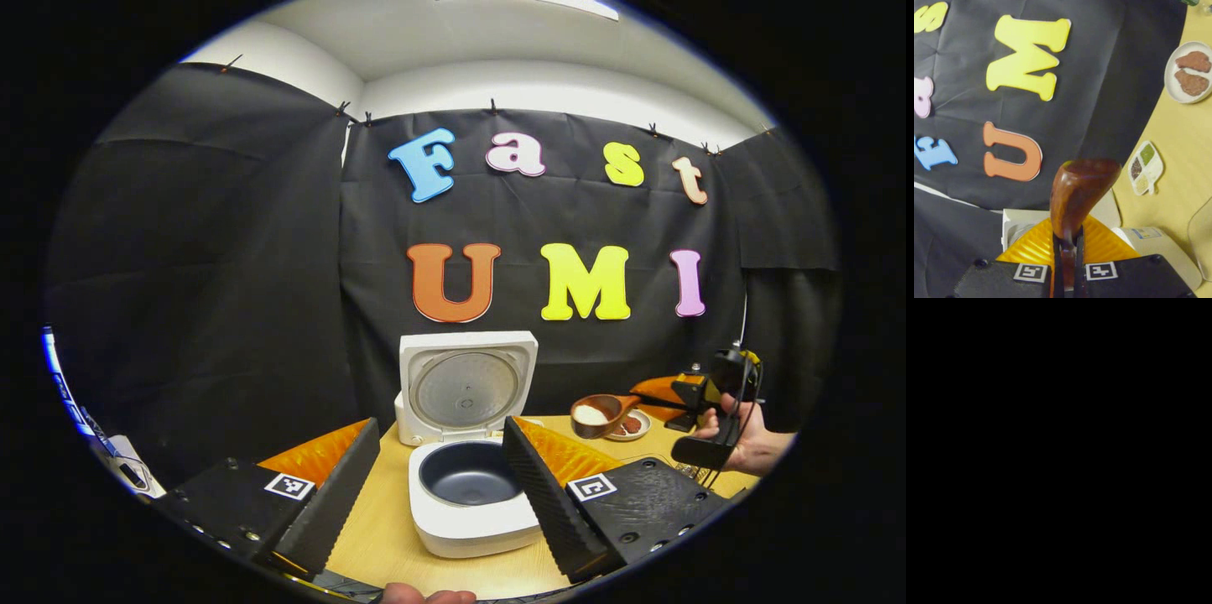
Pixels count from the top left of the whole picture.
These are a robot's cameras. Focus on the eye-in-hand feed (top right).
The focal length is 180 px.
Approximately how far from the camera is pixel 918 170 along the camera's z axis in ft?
2.602

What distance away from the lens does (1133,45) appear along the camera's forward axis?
0.490m

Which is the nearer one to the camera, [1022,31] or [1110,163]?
[1110,163]

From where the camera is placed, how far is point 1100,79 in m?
0.588

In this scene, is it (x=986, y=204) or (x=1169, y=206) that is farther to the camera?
(x=986, y=204)

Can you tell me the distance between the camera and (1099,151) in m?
0.753

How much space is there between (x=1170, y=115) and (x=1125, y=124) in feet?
0.742

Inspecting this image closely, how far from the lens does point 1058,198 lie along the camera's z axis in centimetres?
8.7

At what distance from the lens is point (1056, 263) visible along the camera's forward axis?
0.073 metres

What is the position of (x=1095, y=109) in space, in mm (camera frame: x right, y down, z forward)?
(124, -172, 657)

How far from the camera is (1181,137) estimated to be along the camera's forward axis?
1.332 feet

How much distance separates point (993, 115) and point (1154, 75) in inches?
26.81

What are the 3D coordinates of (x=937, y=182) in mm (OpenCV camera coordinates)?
(-726, 224, 812)

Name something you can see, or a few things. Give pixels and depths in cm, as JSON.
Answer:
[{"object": "wooden spoon", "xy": [1077, 198], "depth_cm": 8.3}]

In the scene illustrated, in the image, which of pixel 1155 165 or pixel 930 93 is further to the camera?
pixel 930 93

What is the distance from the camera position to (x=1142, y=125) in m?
0.665

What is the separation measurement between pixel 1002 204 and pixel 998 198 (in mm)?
42

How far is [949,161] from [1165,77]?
1.054m
